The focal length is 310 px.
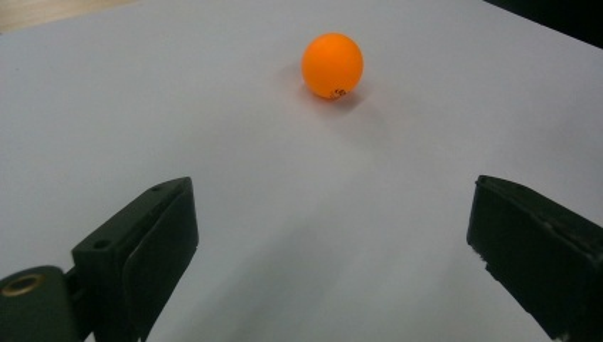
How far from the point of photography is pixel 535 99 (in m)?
0.24

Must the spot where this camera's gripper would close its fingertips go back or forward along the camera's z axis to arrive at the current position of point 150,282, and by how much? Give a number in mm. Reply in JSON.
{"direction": "back", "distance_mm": 45}

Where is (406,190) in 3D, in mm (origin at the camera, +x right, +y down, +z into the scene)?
(58, 11, 173)

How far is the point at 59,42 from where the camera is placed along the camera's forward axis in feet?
0.72

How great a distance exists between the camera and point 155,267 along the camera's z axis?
0.230 feet

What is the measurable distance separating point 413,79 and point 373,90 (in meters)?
0.04

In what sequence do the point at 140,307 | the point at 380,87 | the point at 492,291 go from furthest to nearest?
1. the point at 380,87
2. the point at 492,291
3. the point at 140,307

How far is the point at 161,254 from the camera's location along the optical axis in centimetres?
7.2

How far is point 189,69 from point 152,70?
24 mm

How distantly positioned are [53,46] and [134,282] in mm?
234

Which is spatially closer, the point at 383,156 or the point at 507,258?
the point at 507,258

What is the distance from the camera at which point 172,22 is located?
0.25 m

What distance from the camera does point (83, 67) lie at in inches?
8.08

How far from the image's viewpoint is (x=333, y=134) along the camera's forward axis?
0.633ft

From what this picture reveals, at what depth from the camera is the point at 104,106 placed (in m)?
0.19

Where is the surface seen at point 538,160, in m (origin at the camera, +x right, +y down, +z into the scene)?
(0.154, -0.007, 0.199)

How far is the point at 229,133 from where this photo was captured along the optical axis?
7.28 inches

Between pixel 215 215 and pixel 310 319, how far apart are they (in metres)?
0.07

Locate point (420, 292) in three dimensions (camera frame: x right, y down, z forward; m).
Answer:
(0.053, 0.055, 0.139)

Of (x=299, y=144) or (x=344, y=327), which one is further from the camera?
(x=299, y=144)

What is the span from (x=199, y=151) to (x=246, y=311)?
0.297 feet

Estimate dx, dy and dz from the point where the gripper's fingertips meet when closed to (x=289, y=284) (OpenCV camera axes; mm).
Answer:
(-15, 42, 21)

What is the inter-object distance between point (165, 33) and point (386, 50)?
0.586ft

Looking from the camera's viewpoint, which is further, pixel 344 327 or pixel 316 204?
pixel 316 204

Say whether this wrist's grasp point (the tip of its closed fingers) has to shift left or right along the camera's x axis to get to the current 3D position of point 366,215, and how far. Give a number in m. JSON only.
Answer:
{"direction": "right", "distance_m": 0.024}

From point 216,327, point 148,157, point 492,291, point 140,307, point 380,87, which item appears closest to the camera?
point 140,307

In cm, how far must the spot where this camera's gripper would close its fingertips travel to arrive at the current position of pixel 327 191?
5.4
